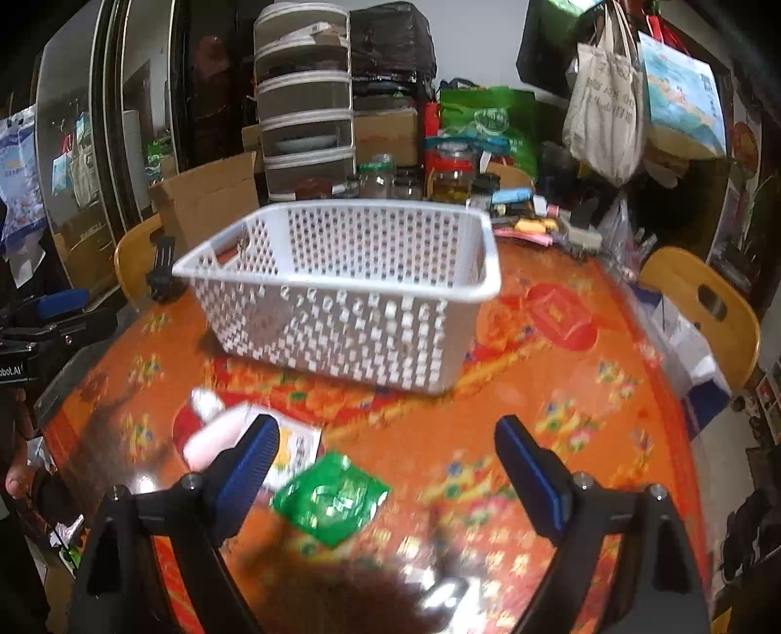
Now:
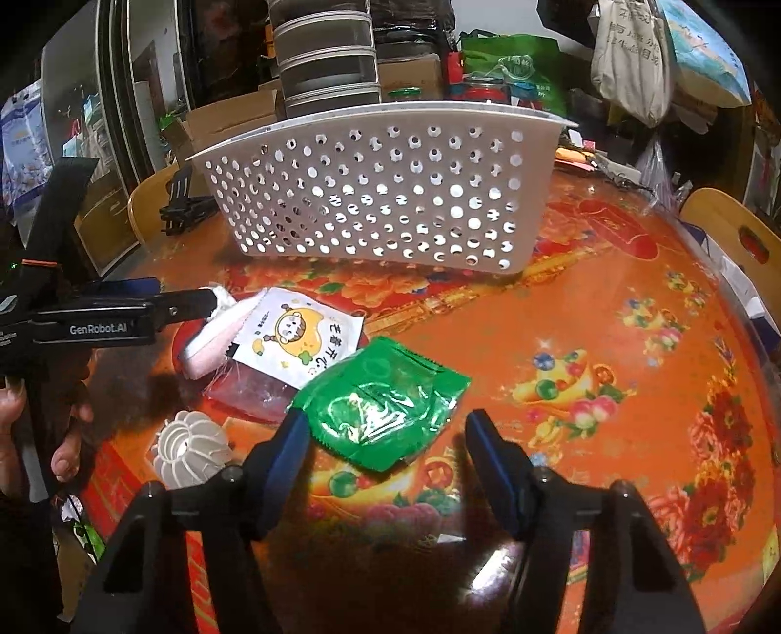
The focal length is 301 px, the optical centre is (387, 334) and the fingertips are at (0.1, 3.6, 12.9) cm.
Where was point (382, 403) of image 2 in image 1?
[331, 503]
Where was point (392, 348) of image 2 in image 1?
[340, 462]
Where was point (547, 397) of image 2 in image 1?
[451, 498]
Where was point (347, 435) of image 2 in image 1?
[308, 522]
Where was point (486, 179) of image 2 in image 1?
[415, 336]
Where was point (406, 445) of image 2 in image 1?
[347, 531]
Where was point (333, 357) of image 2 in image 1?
[299, 466]
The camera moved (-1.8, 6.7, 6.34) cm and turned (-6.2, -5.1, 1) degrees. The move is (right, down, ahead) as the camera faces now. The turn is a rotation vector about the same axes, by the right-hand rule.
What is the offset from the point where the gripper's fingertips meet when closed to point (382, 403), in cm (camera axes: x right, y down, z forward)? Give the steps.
Same point in image 1: (331, 503)
Lens distortion: too large to triangulate
Estimated depth ≈ 13.6 cm
Right of the camera = (x - centre x) * depth / focal length = (382 - 387) * 13.6 / 301 = -0.2 cm
Down from the camera = (y - centre y) * depth / focal length = (403 - 334) * 13.6 / 301 = 3.1 cm
From the fingertips = (right, down, depth) - fingertips = (-0.2, 3.1, 13.6) - (0.1, 3.6, 12.9) = (-0.3, -0.5, 0.7) cm
Between the fingers? maybe
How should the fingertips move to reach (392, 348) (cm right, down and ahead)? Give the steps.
Same point in image 1: (340, 462)
Lens distortion: too large to triangulate
Estimated depth ≈ 16.1 cm
Right of the camera = (x - centre x) * depth / focal length = (392 - 387) * 16.1 / 301 = 0.3 cm
Down from the camera = (y - centre y) * depth / focal length = (348 - 334) * 16.1 / 301 = 0.7 cm
From the fingertips = (right, down, depth) - fingertips = (0.3, 0.7, 16.1) - (0.1, 3.6, 12.9) = (0.2, -2.9, 3.2) cm
Between the fingers? no
